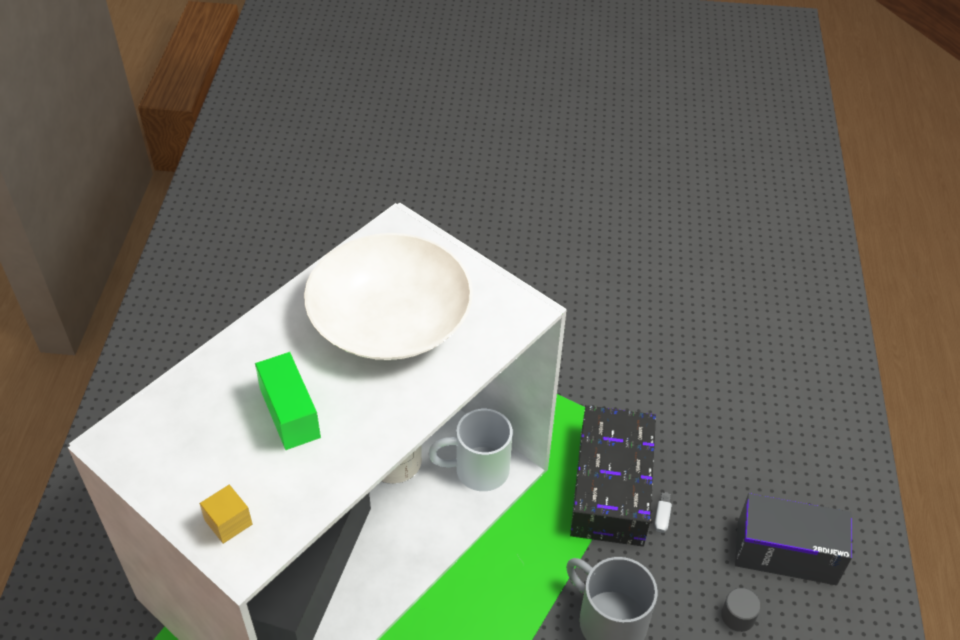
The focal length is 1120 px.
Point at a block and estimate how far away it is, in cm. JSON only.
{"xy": [288, 400], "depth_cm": 111.5}
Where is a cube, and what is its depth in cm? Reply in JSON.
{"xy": [226, 513], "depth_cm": 104.6}
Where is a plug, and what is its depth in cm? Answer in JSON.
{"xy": [663, 513], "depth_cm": 145.9}
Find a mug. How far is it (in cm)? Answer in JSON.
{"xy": [615, 598], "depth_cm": 138.8}
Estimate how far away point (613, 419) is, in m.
1.492
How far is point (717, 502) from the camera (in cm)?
148.6
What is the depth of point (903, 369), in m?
2.753
